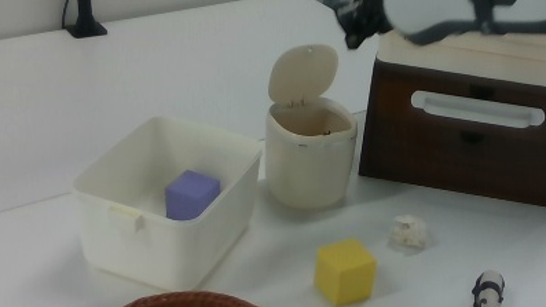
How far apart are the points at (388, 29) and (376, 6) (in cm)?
9.9
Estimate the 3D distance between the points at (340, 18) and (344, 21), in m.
0.007
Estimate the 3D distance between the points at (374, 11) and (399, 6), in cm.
22.9
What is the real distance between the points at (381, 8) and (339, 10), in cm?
6.3
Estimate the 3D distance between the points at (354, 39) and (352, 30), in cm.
3.9
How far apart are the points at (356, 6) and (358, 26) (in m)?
0.059
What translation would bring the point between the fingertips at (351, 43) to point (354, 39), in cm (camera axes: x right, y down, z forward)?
0.3, -0.1, -2.7
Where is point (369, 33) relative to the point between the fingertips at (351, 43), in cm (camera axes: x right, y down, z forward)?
2.3, -0.6, -4.2
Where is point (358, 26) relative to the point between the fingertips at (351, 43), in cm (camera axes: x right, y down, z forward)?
0.7, -1.3, -5.1
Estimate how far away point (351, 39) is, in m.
1.177
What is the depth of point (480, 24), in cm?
82.4
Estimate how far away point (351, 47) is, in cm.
119.5
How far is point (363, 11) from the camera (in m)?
1.099
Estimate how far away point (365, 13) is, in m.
1.103
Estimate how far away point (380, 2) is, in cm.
106.4
